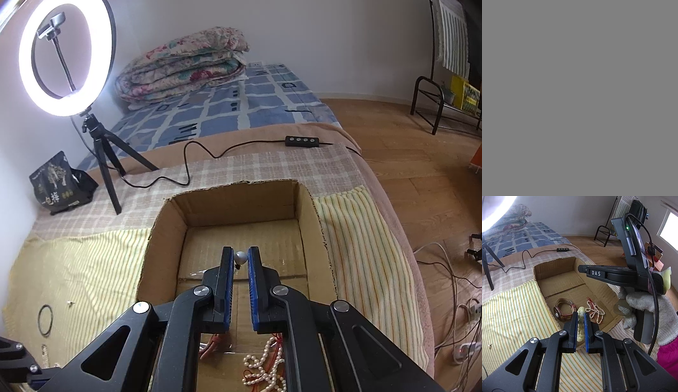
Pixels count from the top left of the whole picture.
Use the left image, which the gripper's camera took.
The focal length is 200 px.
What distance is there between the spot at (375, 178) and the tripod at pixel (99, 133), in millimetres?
522
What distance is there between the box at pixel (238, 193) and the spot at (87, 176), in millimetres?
424
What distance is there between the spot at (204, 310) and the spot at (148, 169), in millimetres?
414
